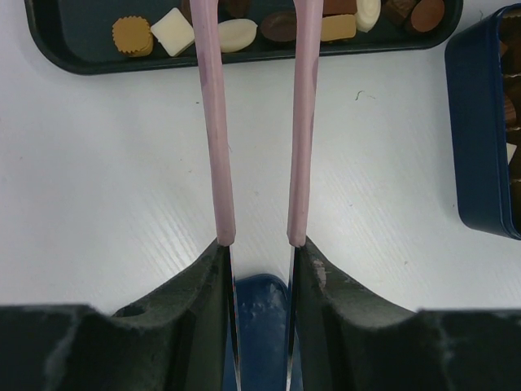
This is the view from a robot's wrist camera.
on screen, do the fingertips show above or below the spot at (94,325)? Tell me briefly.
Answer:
The fingertips appear above the spot at (94,325) in the camera image.
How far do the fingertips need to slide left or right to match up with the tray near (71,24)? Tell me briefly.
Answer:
That's 6.1 inches to the left.
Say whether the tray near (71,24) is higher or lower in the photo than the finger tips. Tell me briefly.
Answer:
The tray near (71,24) is higher in the photo.
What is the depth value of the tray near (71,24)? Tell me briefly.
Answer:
The depth is 11.0 inches.
